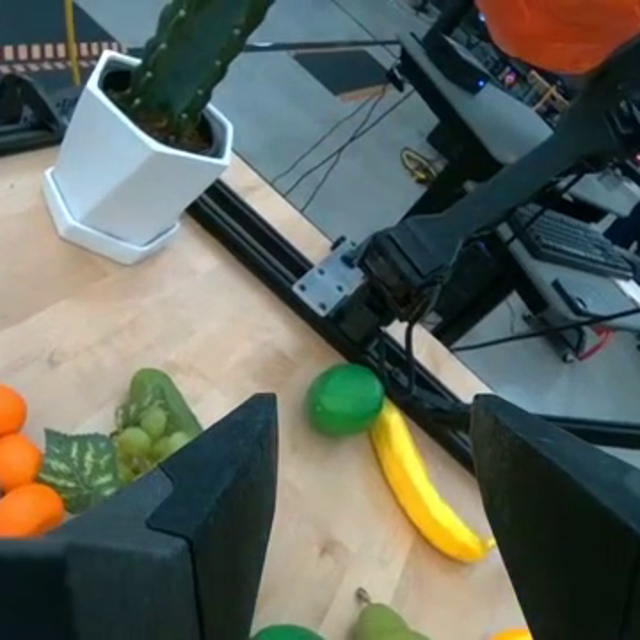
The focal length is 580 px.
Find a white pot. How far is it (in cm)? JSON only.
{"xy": [127, 180], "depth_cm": 47.4}
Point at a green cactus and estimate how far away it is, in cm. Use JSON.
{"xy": [182, 56], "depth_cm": 44.3}
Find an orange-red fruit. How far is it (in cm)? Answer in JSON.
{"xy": [27, 512], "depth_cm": 31.7}
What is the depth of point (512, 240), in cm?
106.5
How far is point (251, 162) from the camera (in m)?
2.632
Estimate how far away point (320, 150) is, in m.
3.136
